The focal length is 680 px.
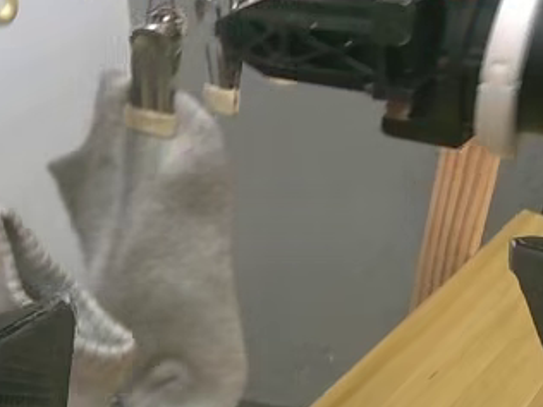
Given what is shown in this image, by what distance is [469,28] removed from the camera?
0.707 ft

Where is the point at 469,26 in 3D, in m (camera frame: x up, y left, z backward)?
(0.054, -0.061, -0.216)

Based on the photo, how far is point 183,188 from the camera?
0.281 meters

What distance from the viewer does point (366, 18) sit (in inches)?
8.72

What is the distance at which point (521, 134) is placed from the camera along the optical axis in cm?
21.6

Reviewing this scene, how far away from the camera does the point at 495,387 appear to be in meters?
0.405

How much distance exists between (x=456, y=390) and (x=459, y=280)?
0.412 feet

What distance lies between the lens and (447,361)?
421 mm

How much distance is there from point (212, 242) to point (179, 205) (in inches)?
1.00

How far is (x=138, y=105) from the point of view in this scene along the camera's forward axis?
26.6 cm

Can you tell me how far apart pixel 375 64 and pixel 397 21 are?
0.016m

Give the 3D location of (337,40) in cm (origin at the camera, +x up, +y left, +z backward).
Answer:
(5.3, -2.2, -23.0)

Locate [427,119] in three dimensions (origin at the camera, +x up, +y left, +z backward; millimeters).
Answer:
(27, -51, -230)

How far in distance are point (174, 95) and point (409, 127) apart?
9.1cm

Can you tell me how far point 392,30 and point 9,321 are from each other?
0.533 feet

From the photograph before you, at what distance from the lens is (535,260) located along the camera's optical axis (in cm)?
10.2

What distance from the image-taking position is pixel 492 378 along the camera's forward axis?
1.353ft
